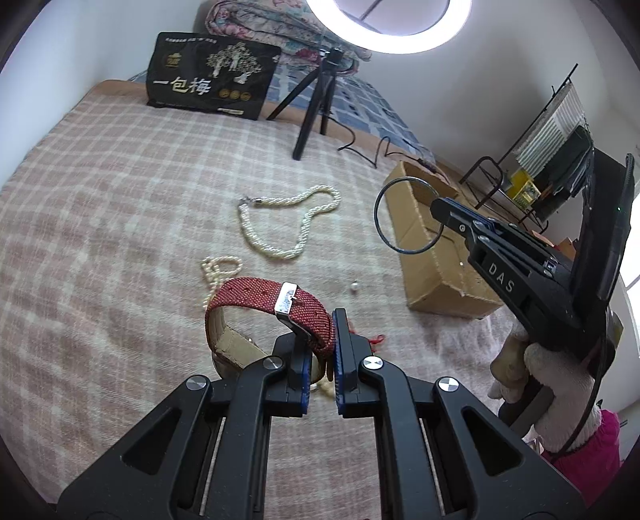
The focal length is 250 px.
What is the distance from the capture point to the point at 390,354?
0.786 ft

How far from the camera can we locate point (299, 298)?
91 millimetres

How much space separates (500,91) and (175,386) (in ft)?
7.74

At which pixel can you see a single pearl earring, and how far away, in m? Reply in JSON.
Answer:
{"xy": [355, 286], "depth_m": 0.268}

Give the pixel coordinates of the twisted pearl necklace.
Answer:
(287, 225)

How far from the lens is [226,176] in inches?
11.37

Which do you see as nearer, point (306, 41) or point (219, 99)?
point (219, 99)

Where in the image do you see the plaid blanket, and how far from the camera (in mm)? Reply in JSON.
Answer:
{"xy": [120, 208], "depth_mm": 197}

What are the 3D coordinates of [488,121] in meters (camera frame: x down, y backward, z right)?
(-1.108, -1.502, 1.410)

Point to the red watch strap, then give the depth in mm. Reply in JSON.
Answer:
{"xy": [272, 299], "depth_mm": 86}

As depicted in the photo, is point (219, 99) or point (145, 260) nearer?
point (145, 260)

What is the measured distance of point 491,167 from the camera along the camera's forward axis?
66.99 inches

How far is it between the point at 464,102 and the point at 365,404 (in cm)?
210.5

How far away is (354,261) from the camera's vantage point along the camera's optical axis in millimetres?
293

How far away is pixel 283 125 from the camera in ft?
1.40

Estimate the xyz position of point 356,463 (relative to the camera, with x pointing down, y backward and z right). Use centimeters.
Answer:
(18.7, -15.8, 3.1)

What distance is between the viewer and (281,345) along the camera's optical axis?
93 millimetres

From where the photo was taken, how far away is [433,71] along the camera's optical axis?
1227 millimetres

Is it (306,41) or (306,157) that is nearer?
(306,157)

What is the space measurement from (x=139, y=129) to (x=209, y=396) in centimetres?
40.1

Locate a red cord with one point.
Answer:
[375, 339]

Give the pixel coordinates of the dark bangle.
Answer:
[407, 216]

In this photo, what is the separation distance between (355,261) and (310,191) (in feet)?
0.38
